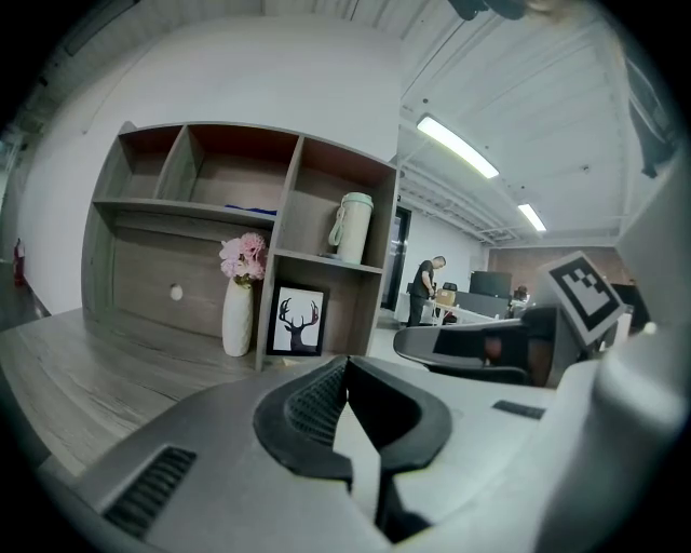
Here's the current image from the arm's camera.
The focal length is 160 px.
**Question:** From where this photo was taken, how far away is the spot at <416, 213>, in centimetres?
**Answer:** Somewhere near 336.5 cm.

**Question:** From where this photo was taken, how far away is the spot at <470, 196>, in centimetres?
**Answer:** Somewhere near 245.5 cm.

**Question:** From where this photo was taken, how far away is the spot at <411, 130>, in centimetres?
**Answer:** Somewhere near 151.2 cm.

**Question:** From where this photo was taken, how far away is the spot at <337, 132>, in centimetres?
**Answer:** Somewhere near 44.2 cm.

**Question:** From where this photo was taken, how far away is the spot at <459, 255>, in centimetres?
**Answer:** Somewhere near 370.5 cm.

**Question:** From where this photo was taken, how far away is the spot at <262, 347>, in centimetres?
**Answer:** Somewhere near 32.0 cm.

